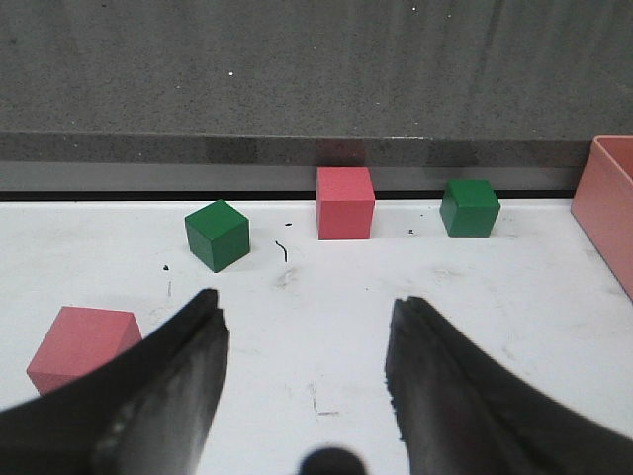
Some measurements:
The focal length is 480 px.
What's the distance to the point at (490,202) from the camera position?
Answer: 541 millimetres.
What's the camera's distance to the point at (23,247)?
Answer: 522 millimetres.
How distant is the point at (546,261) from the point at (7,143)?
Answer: 604 millimetres.
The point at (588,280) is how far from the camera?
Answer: 526 millimetres.
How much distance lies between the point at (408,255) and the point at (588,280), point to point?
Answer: 192 millimetres.
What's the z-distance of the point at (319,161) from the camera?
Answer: 567 millimetres.
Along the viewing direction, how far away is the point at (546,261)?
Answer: 545 millimetres.
